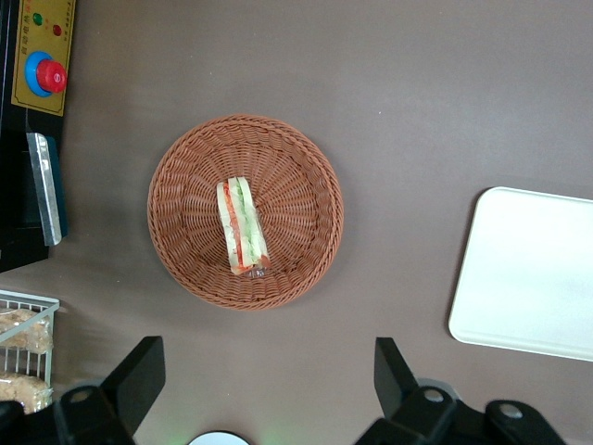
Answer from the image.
**Question:** Give the straight-line distance between the basket at <291, 176> and the tool tip. Tell me briefly.
**Answer:** From the end effector fingertips to the basket at <291, 176> it is 420 millimetres.

**Question:** Should you shift left or right to be lined up with the sandwich? Tell me briefly.
**Answer:** The lateral correction needed for the sandwich is to the left.

**Question:** What's the forward offset of the sandwich from the fingertips along the tool axis? Tell me briefly.
**Answer:** The gripper's remaining advance to be level with the sandwich is 337 millimetres.

